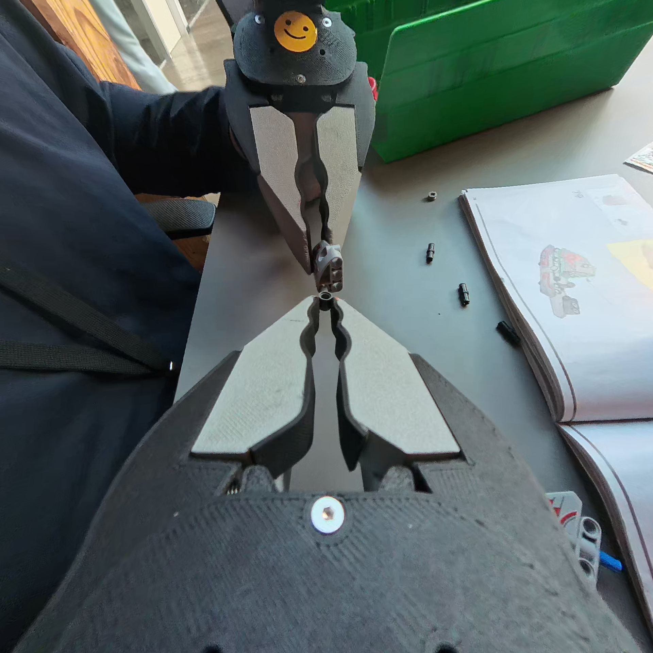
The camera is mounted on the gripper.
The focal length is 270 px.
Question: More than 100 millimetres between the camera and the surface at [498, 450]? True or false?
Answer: False

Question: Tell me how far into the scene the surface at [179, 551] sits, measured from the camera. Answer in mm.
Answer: Approximately 45 millimetres

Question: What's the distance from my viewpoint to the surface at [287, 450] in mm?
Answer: Approximately 69 millimetres

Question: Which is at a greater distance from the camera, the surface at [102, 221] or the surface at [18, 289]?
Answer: The surface at [102, 221]

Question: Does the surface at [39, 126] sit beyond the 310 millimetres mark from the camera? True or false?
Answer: False

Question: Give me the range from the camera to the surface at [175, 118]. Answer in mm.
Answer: Approximately 272 millimetres

